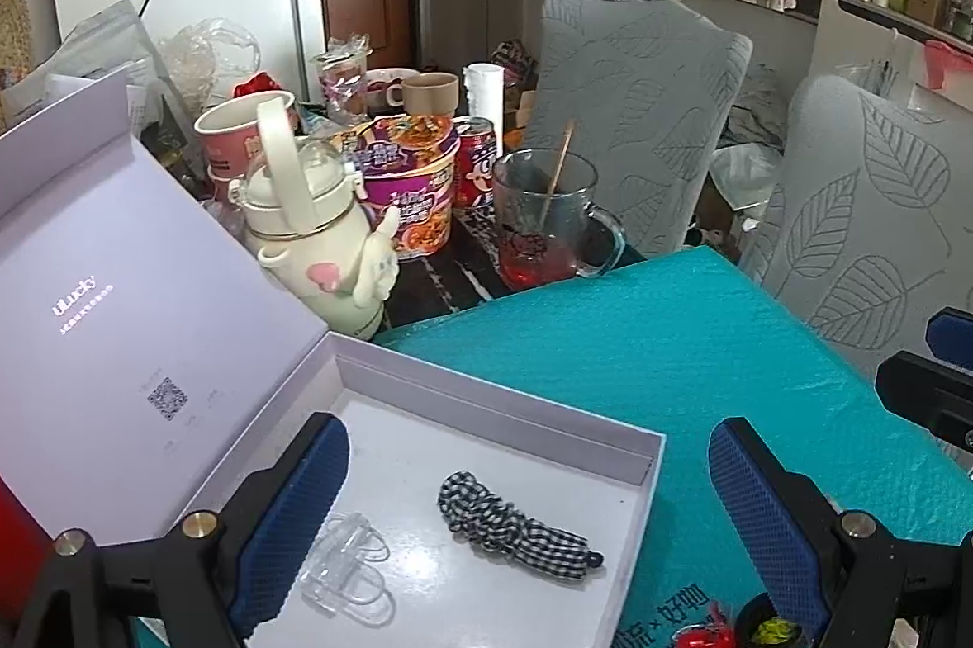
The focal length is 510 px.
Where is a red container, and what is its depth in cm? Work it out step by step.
Position in the image: (473, 183)
Opposite edges: (474, 207), (477, 117)
Span in pixels = sqrt((477 - 474)^2 + (207 - 117)^2) = 90 px
Actual span: about 10.0 cm
Distance from the camera = focal length * actual span / span in pixels = 510 * 10.0 / 90 = 56.7 cm
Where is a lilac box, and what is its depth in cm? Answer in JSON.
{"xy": [111, 347], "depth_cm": 21.4}
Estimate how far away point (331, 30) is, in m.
3.250
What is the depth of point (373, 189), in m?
0.415
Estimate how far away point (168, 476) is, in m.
0.204
